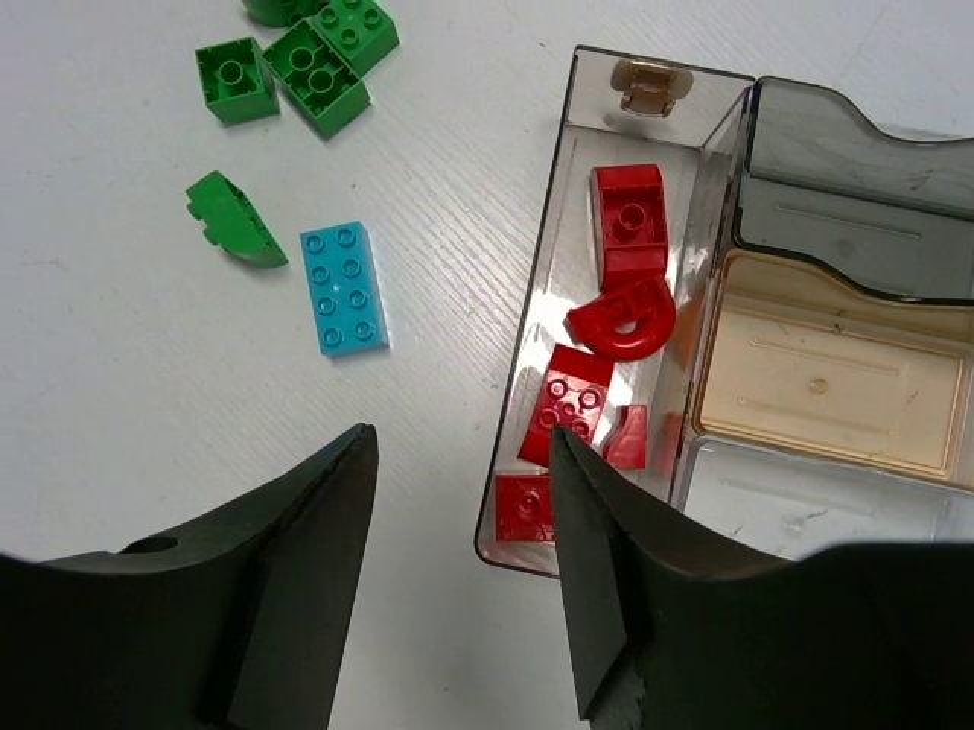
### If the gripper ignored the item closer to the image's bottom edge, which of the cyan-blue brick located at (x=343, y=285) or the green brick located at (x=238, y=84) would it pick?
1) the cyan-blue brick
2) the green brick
2) the green brick

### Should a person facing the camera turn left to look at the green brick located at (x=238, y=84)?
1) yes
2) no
2) no

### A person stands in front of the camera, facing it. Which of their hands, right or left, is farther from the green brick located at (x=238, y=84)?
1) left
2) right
1) left

